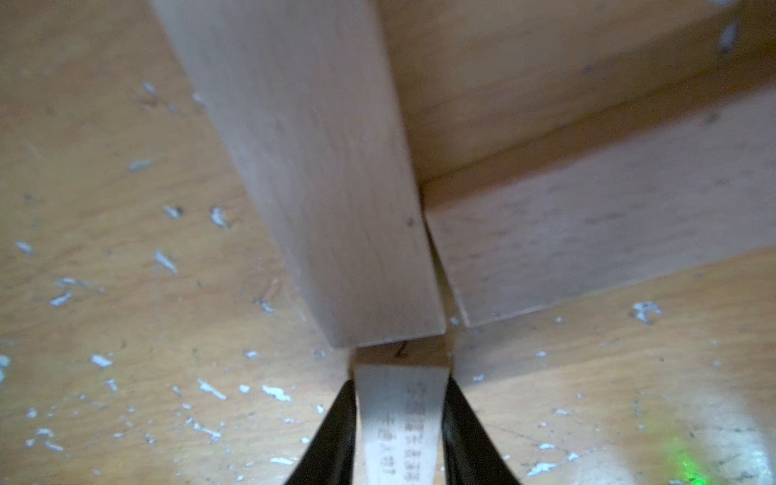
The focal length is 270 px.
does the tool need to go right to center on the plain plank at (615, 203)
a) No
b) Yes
b
